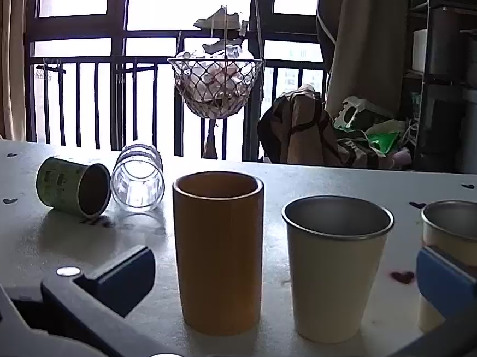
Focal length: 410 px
> Planning a pinch grasp on the cream metal cup at (335,267): how wide is it?
6.4 cm
> How far is the orange cup at (218,253) located from the green cup at (72,190)?
27.6 cm
> How much distance separates the camera from the cream metal cup at (335,267)?
26.1 cm
